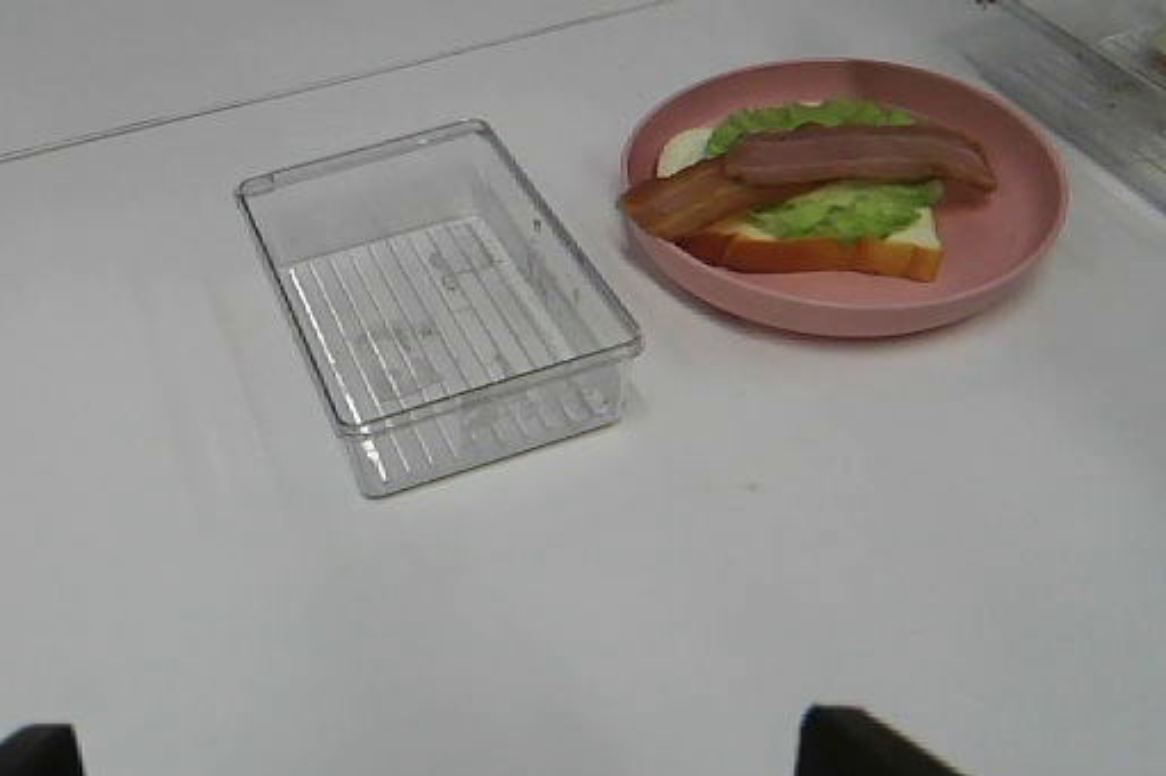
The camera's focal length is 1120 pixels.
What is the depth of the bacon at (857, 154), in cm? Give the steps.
Actual size ≈ 12.4 cm
Endpoints: (729, 150), (984, 158)
Size in the image = √((984 - 729)² + (158 - 150)²) = 255 px
Depth = focal length · actual size / size in the image = 1120 · 12.4 / 255 = 54.5 cm
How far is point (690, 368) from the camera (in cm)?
51.6
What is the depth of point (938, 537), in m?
0.44
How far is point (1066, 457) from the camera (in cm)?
46.5
